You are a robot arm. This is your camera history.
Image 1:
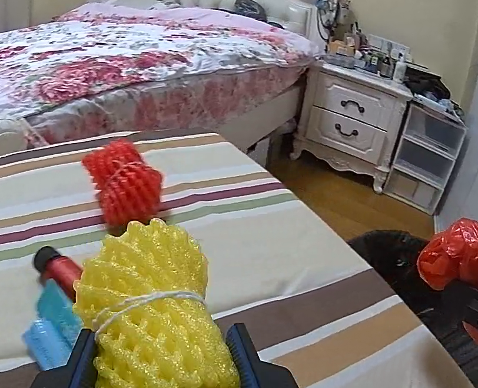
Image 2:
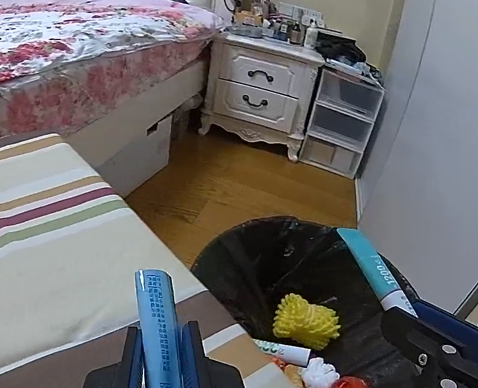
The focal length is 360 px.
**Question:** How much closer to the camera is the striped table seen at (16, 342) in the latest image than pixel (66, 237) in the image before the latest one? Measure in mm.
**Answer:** 89 mm

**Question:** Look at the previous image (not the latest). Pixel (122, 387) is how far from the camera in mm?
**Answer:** about 81 mm

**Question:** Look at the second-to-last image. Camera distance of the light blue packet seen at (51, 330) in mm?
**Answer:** about 157 mm

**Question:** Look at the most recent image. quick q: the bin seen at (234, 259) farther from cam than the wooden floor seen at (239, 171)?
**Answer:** no

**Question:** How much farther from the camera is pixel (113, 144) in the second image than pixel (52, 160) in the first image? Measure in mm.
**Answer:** 754 mm

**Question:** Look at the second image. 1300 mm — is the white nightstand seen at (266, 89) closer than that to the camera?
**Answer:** no

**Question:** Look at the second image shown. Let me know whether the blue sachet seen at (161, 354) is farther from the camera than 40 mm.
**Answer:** yes

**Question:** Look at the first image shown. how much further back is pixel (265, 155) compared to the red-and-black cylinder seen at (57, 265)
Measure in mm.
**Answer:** about 1422 mm

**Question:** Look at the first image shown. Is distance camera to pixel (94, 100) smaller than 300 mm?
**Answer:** no

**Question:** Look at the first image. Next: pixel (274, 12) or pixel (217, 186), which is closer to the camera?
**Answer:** pixel (217, 186)

